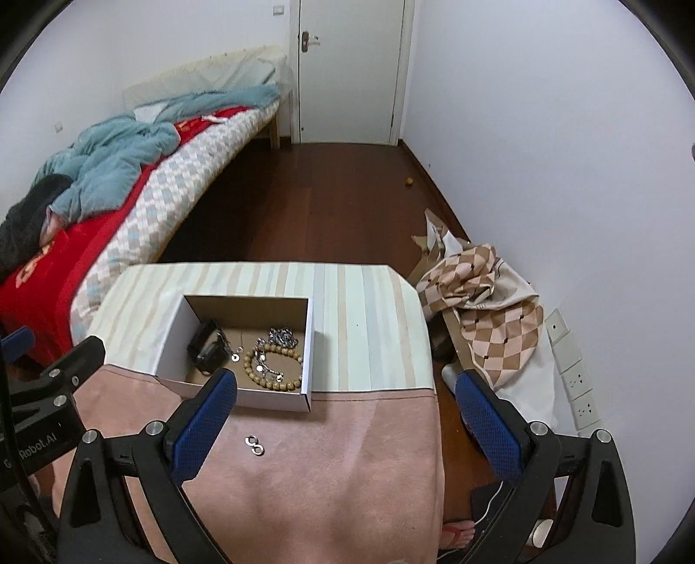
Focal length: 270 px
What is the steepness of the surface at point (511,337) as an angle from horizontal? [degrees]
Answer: 41
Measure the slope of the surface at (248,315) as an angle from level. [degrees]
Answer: 87
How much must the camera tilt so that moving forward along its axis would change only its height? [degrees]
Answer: 42
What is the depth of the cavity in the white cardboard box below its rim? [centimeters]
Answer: 6.9
